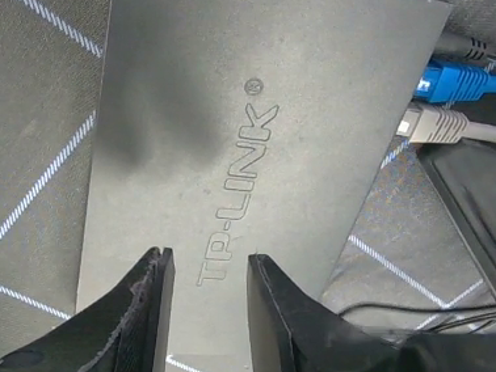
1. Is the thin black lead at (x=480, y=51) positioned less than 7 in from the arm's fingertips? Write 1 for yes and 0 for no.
1
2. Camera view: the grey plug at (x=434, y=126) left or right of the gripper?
Right.
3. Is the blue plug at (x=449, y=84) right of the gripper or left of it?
Right.
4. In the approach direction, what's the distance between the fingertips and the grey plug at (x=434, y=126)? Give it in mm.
57 mm.
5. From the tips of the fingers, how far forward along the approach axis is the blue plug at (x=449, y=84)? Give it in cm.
6 cm.
